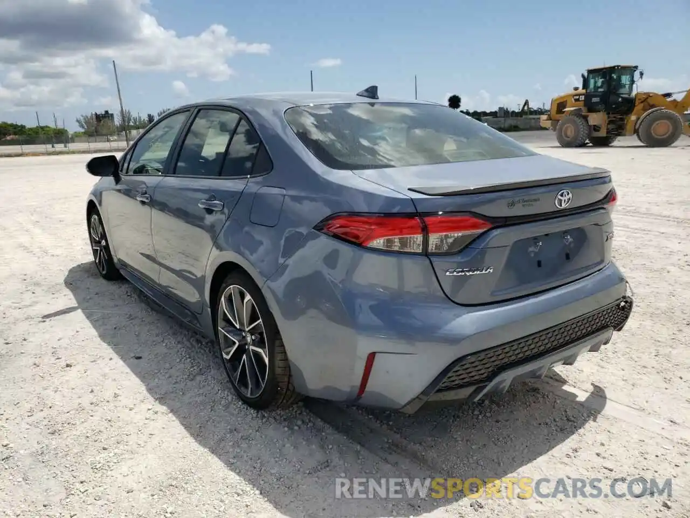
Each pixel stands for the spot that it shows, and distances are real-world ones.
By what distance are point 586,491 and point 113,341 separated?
3.11 m

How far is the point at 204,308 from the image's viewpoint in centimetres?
319

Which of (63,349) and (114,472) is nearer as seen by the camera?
(114,472)

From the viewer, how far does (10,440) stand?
2.76 meters

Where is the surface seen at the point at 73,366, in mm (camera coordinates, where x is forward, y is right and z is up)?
(3521, -1736, -686)

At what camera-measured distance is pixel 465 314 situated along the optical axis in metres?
2.15

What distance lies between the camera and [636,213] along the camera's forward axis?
7.64 metres

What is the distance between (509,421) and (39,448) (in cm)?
231

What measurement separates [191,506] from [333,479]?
0.59m

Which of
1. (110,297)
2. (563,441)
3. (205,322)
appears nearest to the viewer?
(563,441)

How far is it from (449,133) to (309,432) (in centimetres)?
174

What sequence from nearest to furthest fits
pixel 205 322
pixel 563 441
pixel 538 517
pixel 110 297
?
pixel 538 517 → pixel 563 441 → pixel 205 322 → pixel 110 297

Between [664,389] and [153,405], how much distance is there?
2794mm

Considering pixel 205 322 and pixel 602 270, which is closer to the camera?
pixel 602 270

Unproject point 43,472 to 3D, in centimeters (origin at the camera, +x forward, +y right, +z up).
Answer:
(249, -136, -96)

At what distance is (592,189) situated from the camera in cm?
251

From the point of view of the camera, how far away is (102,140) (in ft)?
171

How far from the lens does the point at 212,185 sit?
305 cm

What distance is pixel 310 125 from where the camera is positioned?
9.04 ft

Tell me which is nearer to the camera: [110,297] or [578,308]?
[578,308]

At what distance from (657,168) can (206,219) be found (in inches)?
528

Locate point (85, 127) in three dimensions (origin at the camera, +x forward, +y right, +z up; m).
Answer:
(65.69, -30.83, 15.69)

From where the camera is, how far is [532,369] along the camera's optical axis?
2344 millimetres
